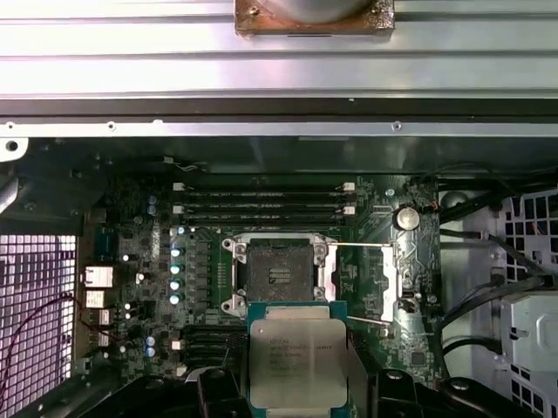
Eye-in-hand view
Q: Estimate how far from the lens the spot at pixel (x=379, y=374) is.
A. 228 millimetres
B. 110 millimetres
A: B.
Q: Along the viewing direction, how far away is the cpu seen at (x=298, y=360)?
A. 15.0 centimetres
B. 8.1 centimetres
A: A.
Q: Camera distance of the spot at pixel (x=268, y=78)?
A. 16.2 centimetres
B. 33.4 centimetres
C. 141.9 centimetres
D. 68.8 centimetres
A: B.
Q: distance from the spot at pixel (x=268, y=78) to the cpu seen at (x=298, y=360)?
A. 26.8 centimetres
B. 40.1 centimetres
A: A.
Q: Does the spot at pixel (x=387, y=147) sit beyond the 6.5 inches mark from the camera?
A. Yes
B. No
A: A.
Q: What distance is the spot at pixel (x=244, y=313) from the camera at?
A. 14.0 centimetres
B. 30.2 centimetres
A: B.
